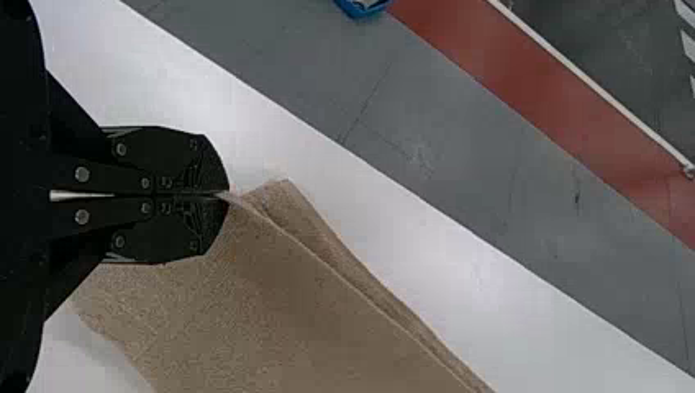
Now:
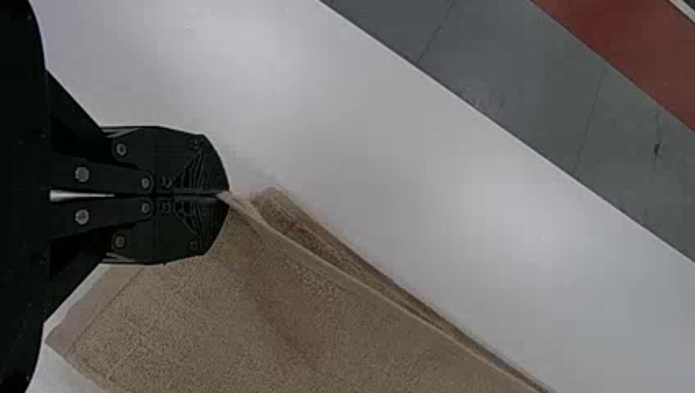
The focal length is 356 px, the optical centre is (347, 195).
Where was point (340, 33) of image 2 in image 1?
[243, 99]
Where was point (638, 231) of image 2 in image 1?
[542, 286]
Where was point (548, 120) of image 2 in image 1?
[480, 172]
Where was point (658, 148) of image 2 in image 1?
[578, 198]
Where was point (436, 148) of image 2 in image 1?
[340, 212]
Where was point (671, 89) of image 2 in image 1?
[581, 144]
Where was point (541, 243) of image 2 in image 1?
[449, 304]
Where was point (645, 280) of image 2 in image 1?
[551, 335]
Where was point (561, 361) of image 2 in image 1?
out of view
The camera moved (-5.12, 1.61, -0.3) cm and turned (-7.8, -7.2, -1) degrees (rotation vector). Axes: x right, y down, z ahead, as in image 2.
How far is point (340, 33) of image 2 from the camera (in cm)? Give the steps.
Match in image 1: (243, 99)
Lens distortion: small
Corrected for the turn = (243, 99) rotated by (7.8, 7.2, 1) degrees = (289, 47)
Shift in x = 289 − 340 = -51 px
Pixels from centre = 289 − 347 = -58 px
Depth = (focal length × move right − pixels from centre × move ahead) / shift = (356 × (-5.12) − (-58) × (-0.3)) / (-51) = (-1822.72 − 17.4) / (-51) = -1840.12 / (-51) = 36.1 cm
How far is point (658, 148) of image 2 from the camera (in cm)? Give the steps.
Match in image 1: (578, 198)
Lens distortion: small
Corrected for the turn = (578, 198) rotated by (7.8, 7.2, 1) degrees = (650, 152)
Shift in x = 650 − 658 = -8 px, too small to triangulate
Estimated depth ≈ 176.1 cm
